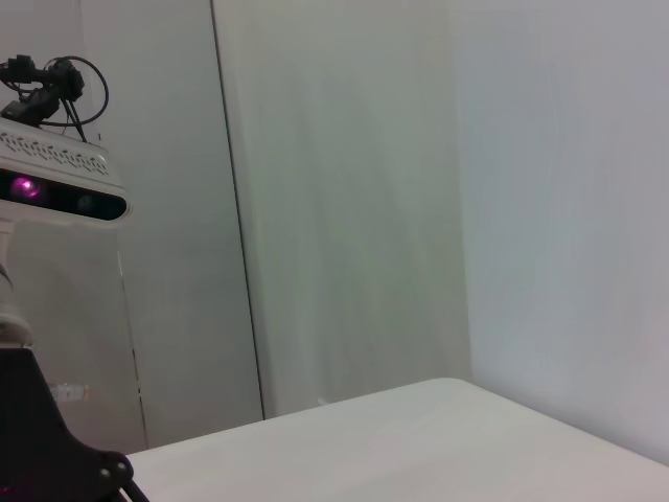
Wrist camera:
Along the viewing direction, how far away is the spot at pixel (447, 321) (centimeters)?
Roughly 93.6 centimeters.
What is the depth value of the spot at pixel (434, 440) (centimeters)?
It's roughly 63.2 centimeters from the lens.
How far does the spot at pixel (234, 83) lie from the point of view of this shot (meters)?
The depth is 1.540 meters.
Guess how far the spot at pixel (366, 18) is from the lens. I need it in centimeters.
Estimated at 101.3 centimeters.
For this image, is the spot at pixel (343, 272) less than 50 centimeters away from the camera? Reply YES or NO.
NO
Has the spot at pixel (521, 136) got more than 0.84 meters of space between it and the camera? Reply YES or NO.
NO
